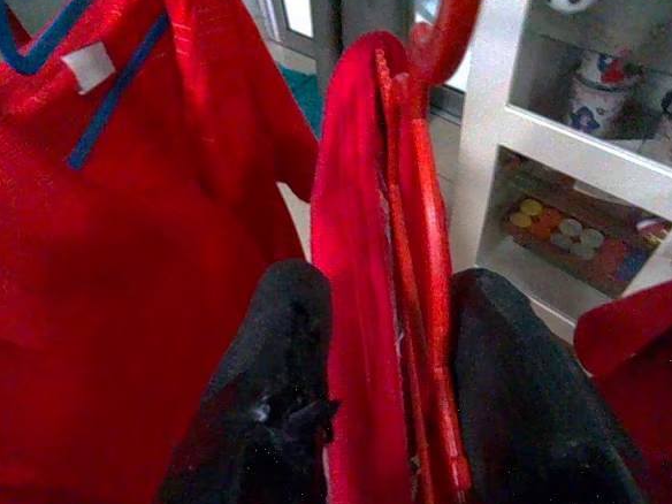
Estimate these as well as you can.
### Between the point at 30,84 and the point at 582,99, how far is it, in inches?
Around 24.6 in, point to point.

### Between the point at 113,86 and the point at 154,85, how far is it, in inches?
Around 1.2 in, point to point.

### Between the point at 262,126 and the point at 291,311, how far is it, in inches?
Around 13.0 in, point to point.

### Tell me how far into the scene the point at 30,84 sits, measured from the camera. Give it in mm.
Somewhere near 229 mm.

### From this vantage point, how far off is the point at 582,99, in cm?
It's 60.7 cm away.

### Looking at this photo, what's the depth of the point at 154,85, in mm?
Roughly 291 mm.

